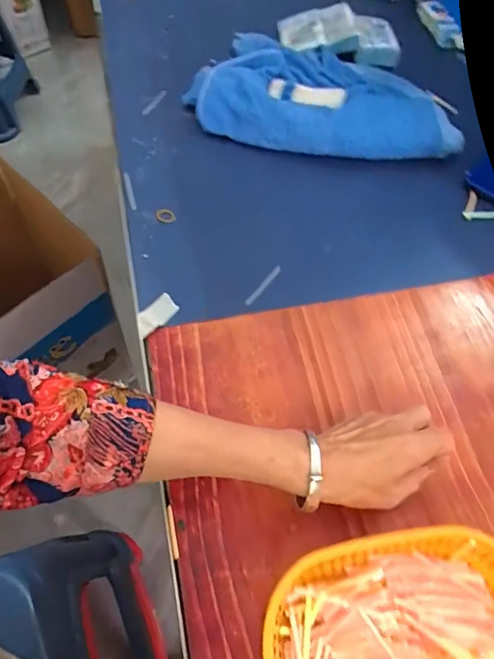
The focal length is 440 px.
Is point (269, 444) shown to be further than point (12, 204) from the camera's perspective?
No

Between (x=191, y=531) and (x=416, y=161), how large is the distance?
53.0 centimetres

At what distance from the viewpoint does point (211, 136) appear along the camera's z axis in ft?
1.949

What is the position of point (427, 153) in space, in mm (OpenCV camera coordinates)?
(241, -235, 589)

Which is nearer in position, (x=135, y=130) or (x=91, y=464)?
(x=91, y=464)

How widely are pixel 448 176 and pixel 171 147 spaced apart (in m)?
0.371

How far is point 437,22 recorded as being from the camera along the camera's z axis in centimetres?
75.7

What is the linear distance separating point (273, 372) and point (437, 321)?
19.2cm

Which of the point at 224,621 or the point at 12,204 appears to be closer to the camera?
the point at 224,621

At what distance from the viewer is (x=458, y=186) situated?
58.0 centimetres

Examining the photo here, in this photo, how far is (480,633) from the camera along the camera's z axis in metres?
0.309

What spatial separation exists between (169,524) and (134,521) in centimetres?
61.2

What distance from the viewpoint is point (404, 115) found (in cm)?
61.0

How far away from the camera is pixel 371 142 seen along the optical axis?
0.593 metres

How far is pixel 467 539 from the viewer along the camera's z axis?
1.018 ft

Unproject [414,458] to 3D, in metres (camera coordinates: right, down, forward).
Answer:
(0.127, 0.098, 0.334)

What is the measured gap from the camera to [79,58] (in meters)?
1.611

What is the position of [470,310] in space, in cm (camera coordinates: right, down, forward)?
(25.0, -2.1, 49.3)

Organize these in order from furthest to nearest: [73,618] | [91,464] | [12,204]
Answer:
1. [12,204]
2. [73,618]
3. [91,464]

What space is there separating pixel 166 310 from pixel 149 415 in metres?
0.183

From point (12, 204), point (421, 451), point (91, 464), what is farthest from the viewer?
point (12, 204)

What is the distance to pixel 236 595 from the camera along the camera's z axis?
1.143 feet

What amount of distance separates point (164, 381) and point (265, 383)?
0.100 meters
